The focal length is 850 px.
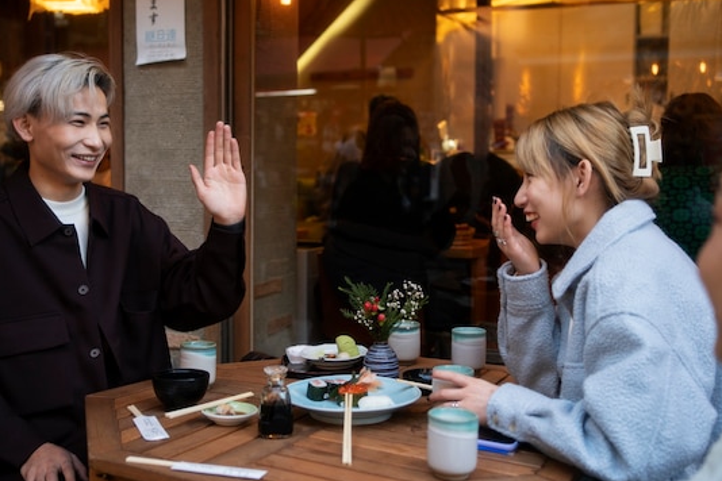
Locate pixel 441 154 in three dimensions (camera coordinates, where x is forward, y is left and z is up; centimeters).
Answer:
(776, -74, 79)

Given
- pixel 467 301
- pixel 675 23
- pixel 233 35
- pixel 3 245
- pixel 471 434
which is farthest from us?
pixel 675 23

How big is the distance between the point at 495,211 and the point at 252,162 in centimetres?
170

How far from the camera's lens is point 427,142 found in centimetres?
795

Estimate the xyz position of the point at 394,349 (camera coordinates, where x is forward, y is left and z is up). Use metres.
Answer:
(2.45, -0.10, -0.31)

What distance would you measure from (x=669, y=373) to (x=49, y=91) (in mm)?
1627

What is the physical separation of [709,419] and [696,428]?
4 centimetres

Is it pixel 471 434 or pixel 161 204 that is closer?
pixel 471 434

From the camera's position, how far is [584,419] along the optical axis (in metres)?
1.65

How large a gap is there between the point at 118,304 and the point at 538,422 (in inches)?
46.1

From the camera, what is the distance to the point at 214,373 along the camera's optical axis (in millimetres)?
2224

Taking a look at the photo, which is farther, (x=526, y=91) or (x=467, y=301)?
(x=526, y=91)

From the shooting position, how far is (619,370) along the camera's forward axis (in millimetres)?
1568

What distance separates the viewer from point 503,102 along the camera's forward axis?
25.6 ft

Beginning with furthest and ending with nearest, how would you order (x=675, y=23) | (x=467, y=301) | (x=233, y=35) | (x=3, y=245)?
(x=675, y=23) → (x=467, y=301) → (x=233, y=35) → (x=3, y=245)

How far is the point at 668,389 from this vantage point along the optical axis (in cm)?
155

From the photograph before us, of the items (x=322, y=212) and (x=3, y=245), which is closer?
(x=3, y=245)

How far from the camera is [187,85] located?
3469 mm

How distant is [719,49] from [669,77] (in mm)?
584

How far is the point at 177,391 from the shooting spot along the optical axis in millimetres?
1931

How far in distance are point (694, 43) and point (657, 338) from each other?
5.06 metres

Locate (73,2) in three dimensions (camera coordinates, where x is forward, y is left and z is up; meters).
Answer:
(3.86, 1.33, 1.10)

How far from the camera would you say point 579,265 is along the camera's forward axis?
182cm
